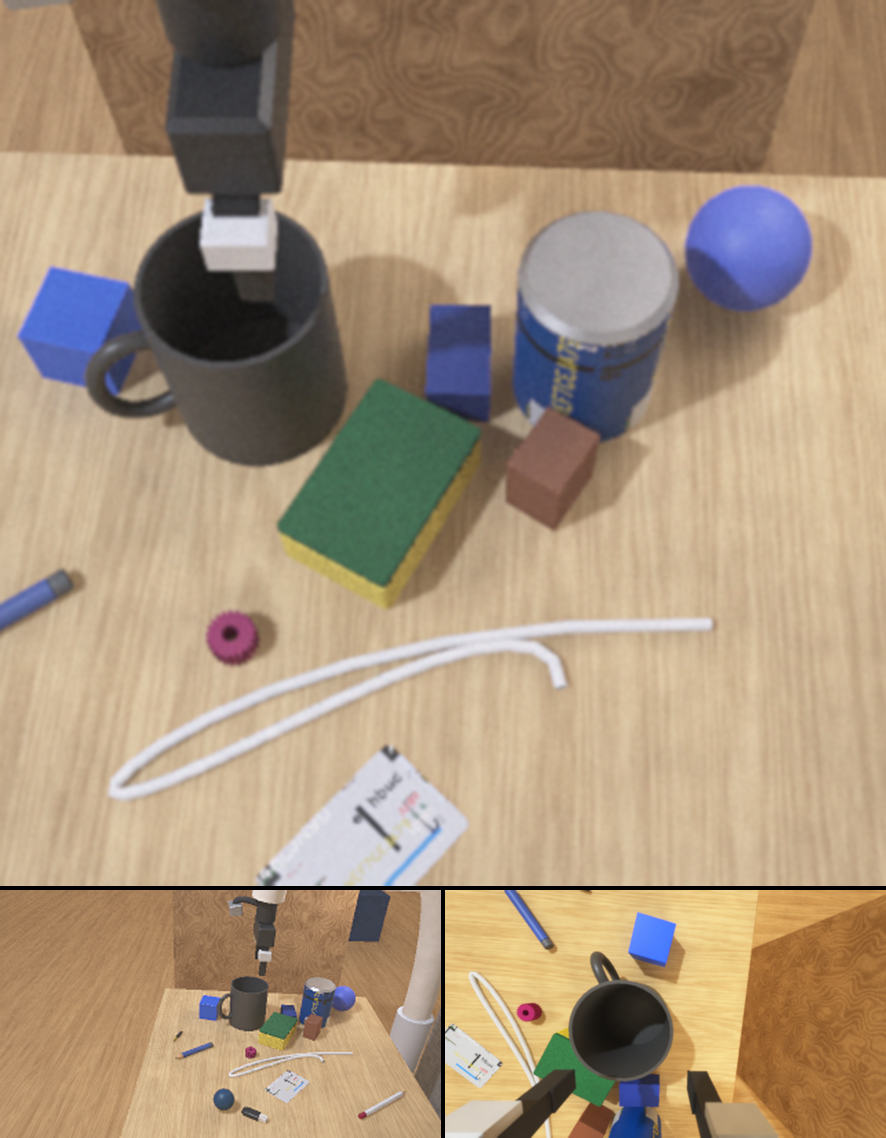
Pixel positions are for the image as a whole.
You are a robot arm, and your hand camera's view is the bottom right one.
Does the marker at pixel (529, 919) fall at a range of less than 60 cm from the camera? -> Yep
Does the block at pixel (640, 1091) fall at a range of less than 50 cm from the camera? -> Yep
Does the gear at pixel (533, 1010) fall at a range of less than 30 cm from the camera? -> Yep
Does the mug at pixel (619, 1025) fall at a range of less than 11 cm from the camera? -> Nope
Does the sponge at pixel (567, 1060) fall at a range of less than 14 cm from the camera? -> Nope
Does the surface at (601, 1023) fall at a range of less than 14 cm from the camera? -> Nope
